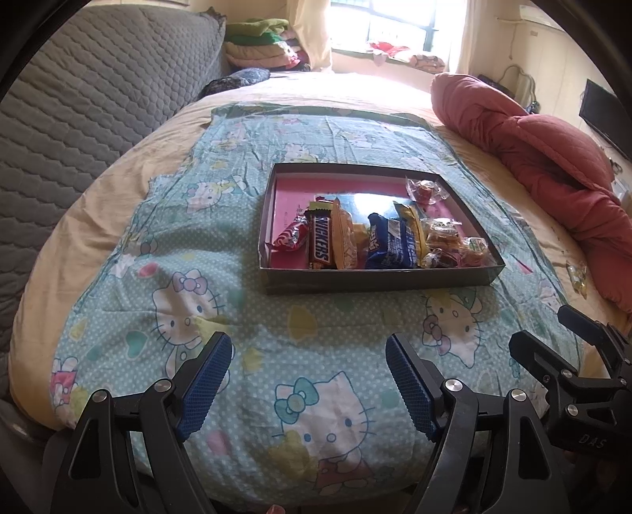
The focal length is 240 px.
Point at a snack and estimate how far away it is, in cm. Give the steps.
Location: (292, 238)
Opposite edges: (277, 250), (307, 223)
Span in pixels = sqrt((307 - 277)**2 + (250 - 223)**2) = 40 px
Physical span ~ 4.5 cm
Depth = focal length * physical span / span in pixels = 240 * 4.5 / 40 = 27.0 cm
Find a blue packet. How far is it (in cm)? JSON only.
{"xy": [391, 240], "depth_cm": 23.8}
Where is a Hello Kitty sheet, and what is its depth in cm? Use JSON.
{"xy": [308, 420], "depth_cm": 16.2}
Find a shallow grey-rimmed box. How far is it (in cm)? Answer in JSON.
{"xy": [277, 280], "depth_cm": 22.9}
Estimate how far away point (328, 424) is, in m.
0.16
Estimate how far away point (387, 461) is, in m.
0.14
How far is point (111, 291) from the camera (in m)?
0.21
